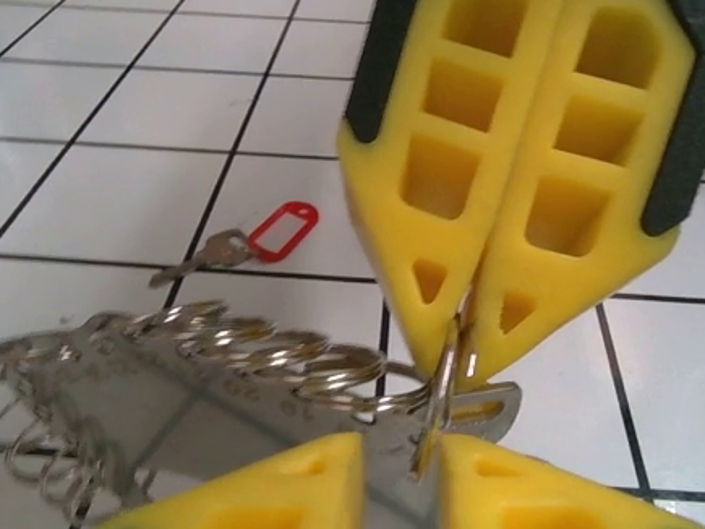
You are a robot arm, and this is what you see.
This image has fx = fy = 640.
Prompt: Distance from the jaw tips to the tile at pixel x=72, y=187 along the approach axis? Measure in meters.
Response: approx. 0.261 m

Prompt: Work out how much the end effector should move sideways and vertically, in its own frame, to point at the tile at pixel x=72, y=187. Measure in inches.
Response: 7.2 in left / 2.5 in down

